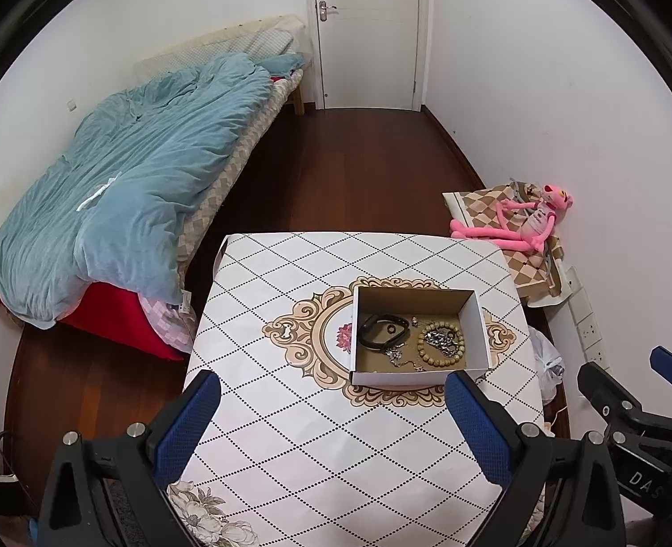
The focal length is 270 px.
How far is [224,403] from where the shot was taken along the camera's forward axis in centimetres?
33.8

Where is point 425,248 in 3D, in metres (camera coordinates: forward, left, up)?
(0.501, -0.170, 0.050)

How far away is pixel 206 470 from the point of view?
27.4cm

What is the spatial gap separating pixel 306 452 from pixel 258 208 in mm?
1183

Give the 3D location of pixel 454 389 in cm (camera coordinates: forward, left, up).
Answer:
(9.9, -5.0, -4.8)

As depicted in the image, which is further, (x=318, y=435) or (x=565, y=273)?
(x=565, y=273)

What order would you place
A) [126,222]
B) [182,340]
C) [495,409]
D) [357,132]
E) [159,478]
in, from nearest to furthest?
1. [159,478]
2. [495,409]
3. [126,222]
4. [182,340]
5. [357,132]

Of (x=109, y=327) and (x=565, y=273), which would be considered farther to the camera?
(x=565, y=273)

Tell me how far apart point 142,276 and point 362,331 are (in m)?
0.400

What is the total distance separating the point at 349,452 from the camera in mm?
297

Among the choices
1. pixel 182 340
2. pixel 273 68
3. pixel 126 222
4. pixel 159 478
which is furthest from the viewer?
pixel 273 68

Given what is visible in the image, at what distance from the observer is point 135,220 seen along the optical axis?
15.90 inches

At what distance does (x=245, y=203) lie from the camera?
51.65 inches

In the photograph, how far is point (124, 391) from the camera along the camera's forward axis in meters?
0.738

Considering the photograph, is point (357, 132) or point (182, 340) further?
point (357, 132)

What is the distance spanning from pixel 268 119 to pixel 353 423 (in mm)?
1209

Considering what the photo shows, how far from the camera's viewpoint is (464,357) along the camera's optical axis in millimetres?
367

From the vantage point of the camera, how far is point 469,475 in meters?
0.262

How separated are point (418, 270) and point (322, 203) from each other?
91.0 centimetres

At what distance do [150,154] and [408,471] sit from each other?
3.087ft

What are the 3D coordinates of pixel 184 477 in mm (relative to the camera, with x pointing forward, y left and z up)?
(261, 217, -287)

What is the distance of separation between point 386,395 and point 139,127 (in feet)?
4.954

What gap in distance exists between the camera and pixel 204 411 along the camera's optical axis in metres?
0.088
